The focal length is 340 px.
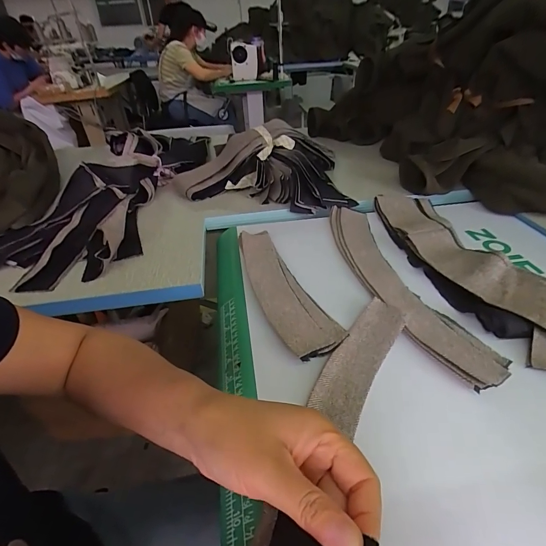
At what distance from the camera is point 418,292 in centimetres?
44.9

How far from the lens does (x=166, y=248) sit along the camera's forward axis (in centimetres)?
56.3

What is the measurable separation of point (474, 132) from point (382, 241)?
1.060 feet

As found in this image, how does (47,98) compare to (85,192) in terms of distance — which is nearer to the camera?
(85,192)

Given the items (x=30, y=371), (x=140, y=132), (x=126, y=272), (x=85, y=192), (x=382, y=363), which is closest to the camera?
(x=30, y=371)

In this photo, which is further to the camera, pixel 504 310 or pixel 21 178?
pixel 21 178

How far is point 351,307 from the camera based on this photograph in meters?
0.441

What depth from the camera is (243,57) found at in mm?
2208

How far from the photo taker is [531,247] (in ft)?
1.695

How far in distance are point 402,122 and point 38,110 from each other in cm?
237.0

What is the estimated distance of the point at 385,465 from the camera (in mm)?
279

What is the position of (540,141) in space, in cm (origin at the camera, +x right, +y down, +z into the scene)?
(47.2, -23.1, 59.9)

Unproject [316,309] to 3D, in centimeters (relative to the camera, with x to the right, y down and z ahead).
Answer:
(5.4, 4.6, 42.5)

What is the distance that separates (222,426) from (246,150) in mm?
601

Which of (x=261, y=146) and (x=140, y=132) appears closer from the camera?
(x=261, y=146)

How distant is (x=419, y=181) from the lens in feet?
2.172

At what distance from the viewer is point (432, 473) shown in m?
0.275

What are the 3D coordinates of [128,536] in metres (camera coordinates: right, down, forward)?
(-0.159, 0.290, 0.374)

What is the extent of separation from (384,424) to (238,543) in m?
0.152

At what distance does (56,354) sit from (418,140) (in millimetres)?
776

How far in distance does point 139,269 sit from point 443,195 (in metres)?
0.581

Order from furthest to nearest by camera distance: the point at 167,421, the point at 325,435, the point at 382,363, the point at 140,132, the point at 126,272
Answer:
1. the point at 140,132
2. the point at 126,272
3. the point at 382,363
4. the point at 167,421
5. the point at 325,435

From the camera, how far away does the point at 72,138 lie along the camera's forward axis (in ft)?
7.563
